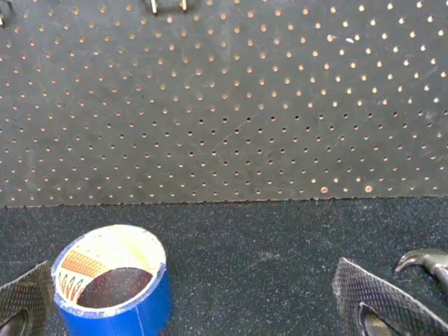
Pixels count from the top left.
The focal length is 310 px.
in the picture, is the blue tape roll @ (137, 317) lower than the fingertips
yes
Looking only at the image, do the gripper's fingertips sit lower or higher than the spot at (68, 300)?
higher
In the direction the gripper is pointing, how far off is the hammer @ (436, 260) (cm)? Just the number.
12.5
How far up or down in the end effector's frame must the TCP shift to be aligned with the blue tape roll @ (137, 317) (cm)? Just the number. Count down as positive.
12.0
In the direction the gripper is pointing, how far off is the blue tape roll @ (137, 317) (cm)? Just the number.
6.6
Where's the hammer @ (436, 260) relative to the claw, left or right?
right
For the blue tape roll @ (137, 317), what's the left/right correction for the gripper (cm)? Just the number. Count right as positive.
-4.1
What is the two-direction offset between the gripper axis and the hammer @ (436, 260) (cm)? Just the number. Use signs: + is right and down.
[20.8, 11.9]
